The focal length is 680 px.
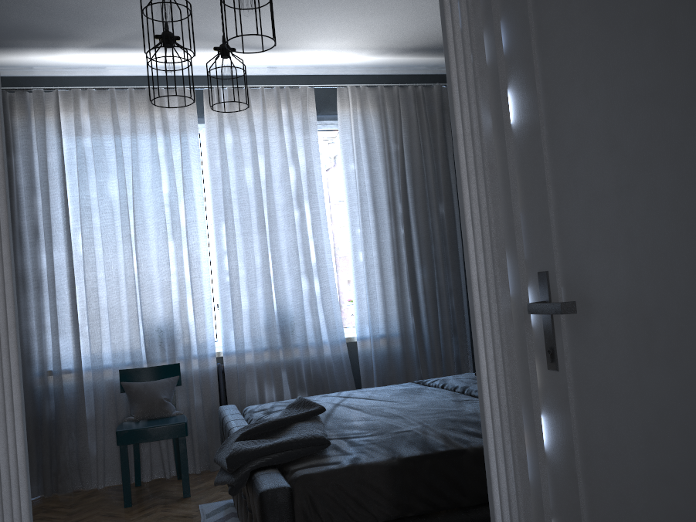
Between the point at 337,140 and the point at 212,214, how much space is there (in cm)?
134

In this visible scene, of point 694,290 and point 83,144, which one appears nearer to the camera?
point 694,290

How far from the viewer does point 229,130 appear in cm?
510

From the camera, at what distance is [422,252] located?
5.40m

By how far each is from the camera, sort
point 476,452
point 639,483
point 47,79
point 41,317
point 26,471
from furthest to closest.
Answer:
point 47,79, point 41,317, point 476,452, point 26,471, point 639,483

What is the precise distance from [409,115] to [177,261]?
214cm

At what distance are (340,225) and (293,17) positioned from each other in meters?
1.79

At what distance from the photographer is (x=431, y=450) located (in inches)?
99.3

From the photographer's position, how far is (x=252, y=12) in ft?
9.34

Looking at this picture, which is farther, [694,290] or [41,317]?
[41,317]

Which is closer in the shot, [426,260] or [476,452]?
[476,452]

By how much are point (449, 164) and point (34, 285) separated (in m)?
3.22

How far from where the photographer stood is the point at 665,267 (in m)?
1.10

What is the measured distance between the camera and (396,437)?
266 cm

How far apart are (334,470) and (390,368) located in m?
2.89

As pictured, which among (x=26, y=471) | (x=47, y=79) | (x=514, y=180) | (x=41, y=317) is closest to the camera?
(x=26, y=471)

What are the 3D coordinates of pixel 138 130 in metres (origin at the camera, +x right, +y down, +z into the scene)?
(-1.50, -0.94, 4.93)

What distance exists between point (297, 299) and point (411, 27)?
211 centimetres

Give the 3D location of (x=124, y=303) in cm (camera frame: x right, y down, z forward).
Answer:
(-157, 30, 483)

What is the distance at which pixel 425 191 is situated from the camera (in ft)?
17.7

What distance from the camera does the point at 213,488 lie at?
4417 mm

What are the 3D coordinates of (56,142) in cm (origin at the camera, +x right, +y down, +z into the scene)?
(-203, -82, 480)

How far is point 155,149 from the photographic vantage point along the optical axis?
4.91 m
